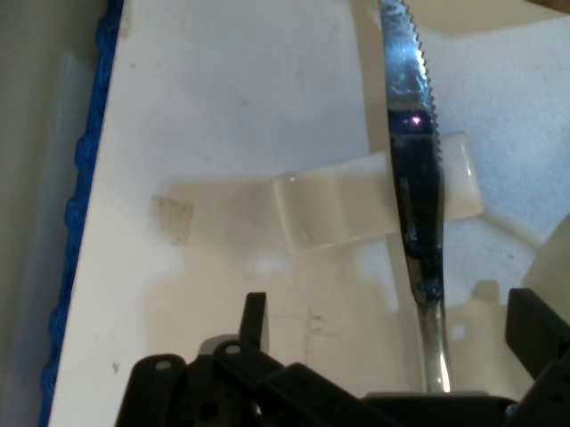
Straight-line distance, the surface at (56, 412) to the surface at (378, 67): 8 inches.
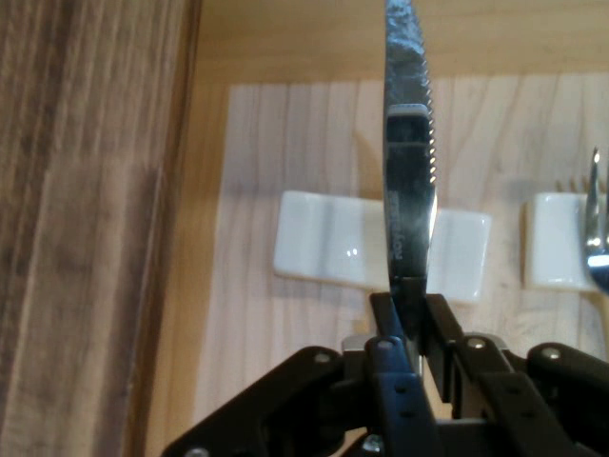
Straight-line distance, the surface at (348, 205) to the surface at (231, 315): 3 inches.
